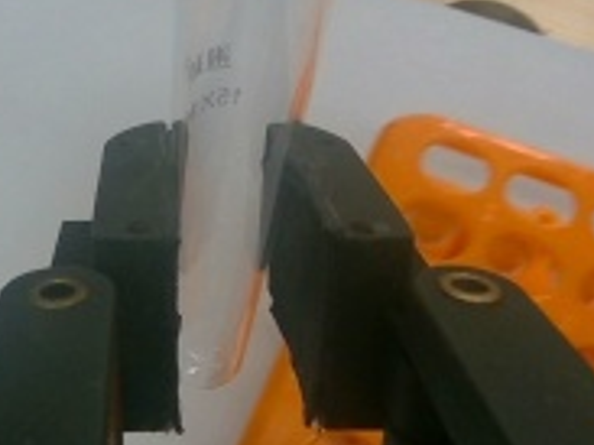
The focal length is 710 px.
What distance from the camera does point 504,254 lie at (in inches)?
7.28

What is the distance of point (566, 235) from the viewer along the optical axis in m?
0.189

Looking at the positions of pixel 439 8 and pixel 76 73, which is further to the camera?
pixel 439 8

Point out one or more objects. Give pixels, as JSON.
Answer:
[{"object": "clear glass test tube", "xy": [251, 79]}]

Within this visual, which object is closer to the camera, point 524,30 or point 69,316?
point 69,316

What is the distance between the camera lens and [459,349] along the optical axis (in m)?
0.070

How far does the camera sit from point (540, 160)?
20.1 cm

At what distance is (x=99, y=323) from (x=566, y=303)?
5.44 inches

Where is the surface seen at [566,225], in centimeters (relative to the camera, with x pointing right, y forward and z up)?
(6.6, 19.1, 0.0)

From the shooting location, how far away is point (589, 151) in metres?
0.274

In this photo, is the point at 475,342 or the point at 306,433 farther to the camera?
the point at 306,433

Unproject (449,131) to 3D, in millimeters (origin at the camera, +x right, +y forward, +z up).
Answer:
(40, 202, 25)

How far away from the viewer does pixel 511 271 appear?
0.598ft

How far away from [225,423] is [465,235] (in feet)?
0.267

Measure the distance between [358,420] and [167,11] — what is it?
0.236 meters

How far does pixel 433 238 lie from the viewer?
0.184m

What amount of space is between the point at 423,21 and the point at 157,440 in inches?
7.98

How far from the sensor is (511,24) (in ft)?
1.108
